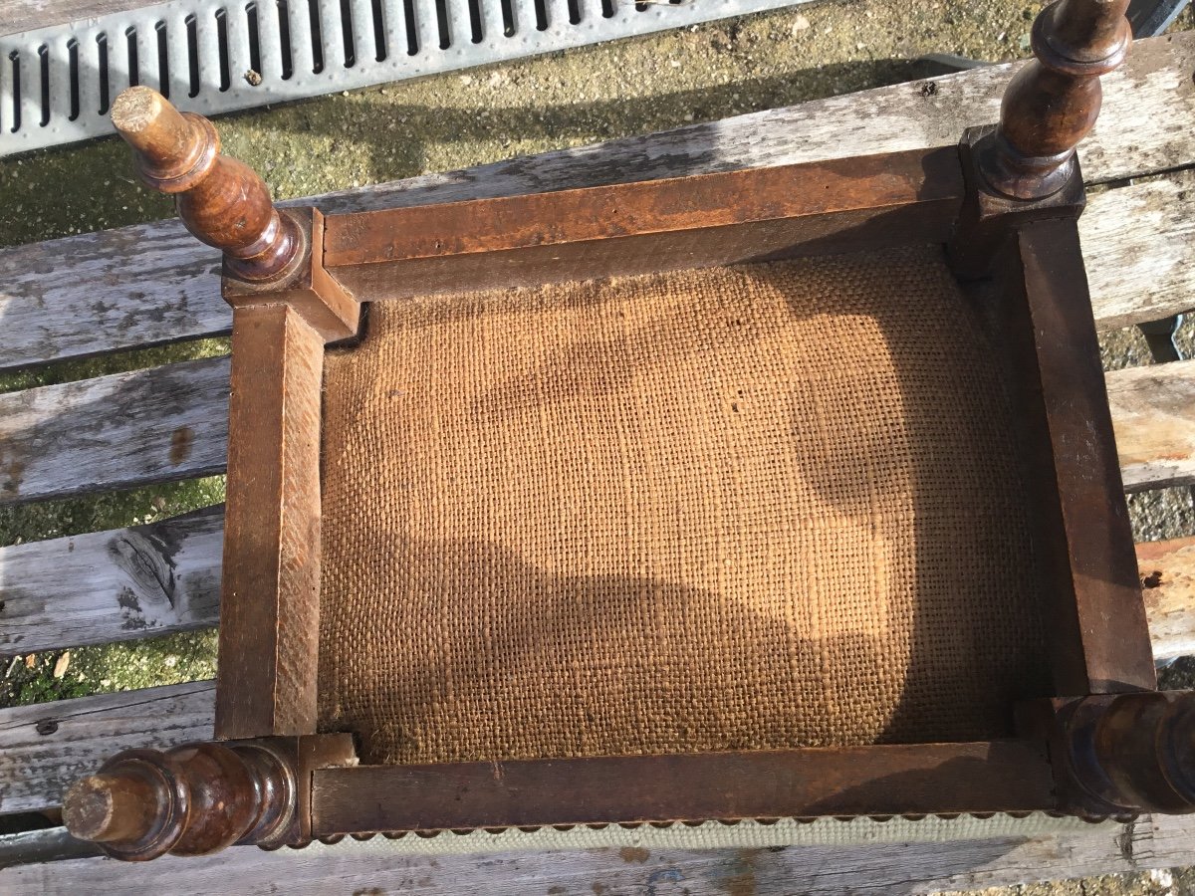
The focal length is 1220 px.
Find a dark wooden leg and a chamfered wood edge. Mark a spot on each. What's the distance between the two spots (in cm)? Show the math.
Dark wooden leg: pixel (201, 796), depth ≈ 43.3 cm
Chamfered wood edge: pixel (682, 787), depth ≈ 45.9 cm
Gap across the image ≈ 17.3 cm
Depth gap = 45.9 - 43.3 = 2.6 cm
Straight-line distance = √(gap across the image² + depth gap²) = √(17.3² + 2.6²) = 17.5 cm
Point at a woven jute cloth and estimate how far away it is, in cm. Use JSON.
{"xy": [677, 516], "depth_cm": 52.0}
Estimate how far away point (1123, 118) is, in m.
0.646
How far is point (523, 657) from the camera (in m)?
0.517
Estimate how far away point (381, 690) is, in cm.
52.5
